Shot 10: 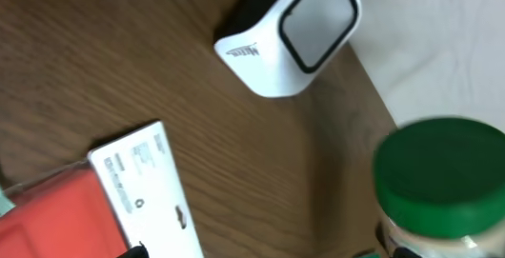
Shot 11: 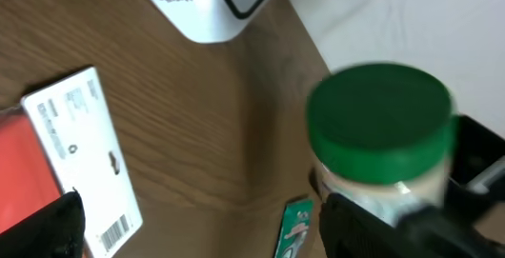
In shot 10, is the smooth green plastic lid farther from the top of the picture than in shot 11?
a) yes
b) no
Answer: a
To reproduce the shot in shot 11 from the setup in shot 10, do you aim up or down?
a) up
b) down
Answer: b
